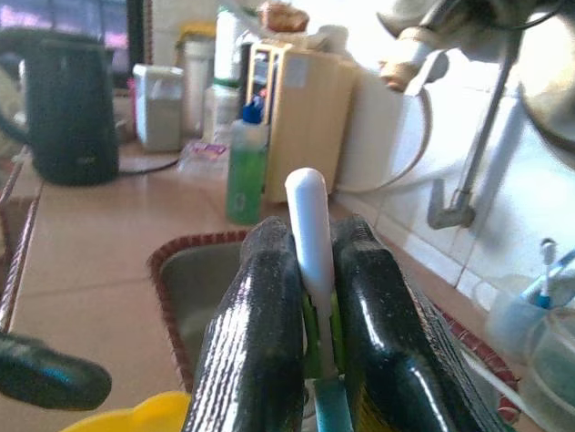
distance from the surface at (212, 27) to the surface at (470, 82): 78.8 cm
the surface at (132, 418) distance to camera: 23.7 cm
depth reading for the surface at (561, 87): 34.7 cm
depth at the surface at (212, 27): 103.1 cm
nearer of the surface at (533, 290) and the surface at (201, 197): The surface at (533, 290)
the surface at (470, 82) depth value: 49.6 cm
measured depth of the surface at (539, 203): 43.3 cm
